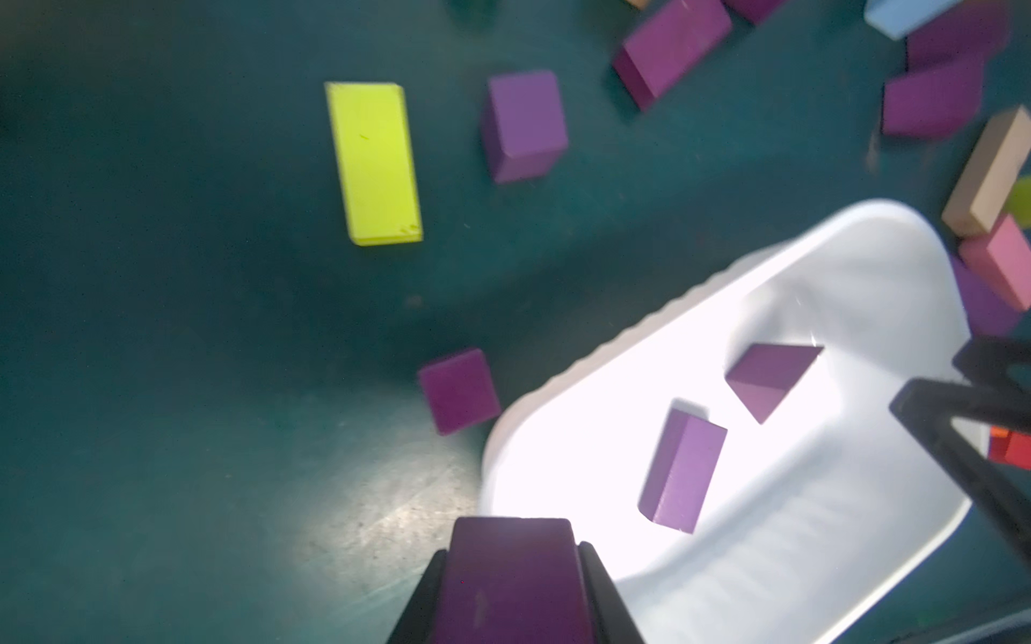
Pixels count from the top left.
For a vector drawn from the small dark purple matte brick at <771, 367> to the purple cube at <456, 383> in image coordinates, does its horizontal component point left or right?
left

Suppose the picture is rotated 270 degrees clockwise. Is the small dark purple matte brick at <771, 367> then in the top or bottom half?
top

